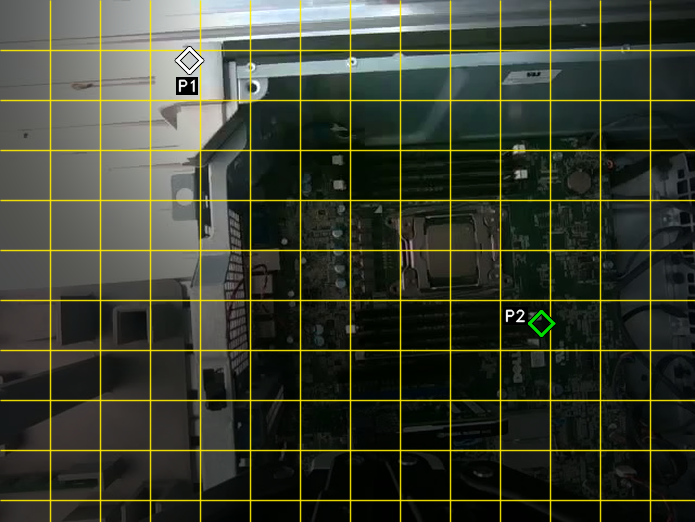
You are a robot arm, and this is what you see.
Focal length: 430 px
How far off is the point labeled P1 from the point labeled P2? 0.311 m.
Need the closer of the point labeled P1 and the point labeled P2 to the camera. The point labeled P1.
